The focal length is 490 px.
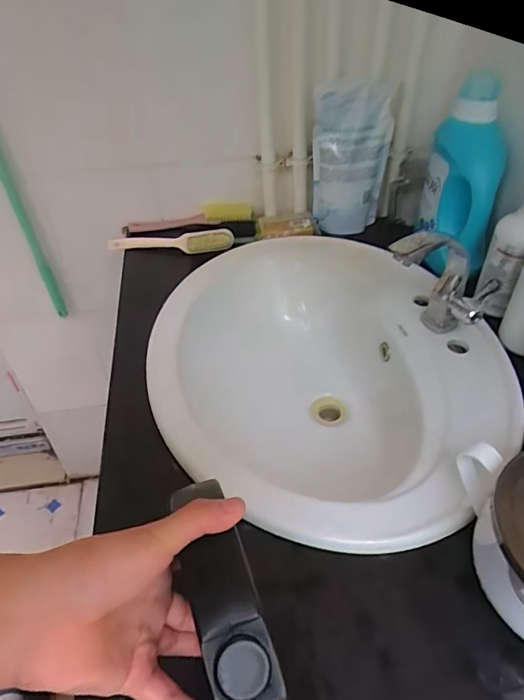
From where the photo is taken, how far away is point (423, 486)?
488 mm

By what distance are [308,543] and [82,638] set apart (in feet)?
0.86

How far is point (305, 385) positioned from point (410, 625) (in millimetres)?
386

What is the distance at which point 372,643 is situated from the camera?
1.332 feet

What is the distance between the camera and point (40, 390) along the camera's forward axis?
1.22m

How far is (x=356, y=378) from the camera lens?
2.434ft

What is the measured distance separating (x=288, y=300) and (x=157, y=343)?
0.20 m

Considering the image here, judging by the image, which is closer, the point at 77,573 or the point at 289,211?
the point at 77,573

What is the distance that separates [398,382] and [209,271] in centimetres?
33.8

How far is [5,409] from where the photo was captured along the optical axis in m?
1.40

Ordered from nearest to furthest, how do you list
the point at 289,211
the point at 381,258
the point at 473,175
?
the point at 473,175, the point at 381,258, the point at 289,211

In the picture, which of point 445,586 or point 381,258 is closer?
point 445,586

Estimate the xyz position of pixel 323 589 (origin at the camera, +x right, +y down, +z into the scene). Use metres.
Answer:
(0.055, 0.215, 0.438)

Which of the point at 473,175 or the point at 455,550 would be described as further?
the point at 473,175

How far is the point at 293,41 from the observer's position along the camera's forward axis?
68.4cm

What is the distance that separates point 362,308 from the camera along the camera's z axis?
720 mm

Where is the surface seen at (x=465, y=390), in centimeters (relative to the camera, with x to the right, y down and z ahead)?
(24.7, 4.8, 59.2)

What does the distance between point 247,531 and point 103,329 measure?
69.4 cm

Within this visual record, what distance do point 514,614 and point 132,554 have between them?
12.44 inches

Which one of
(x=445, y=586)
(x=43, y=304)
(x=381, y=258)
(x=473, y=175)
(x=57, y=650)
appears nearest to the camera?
(x=57, y=650)

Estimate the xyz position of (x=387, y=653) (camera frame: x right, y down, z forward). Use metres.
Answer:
(0.103, 0.248, 0.400)

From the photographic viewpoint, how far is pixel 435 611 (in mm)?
421

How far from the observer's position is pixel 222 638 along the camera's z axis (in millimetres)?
249
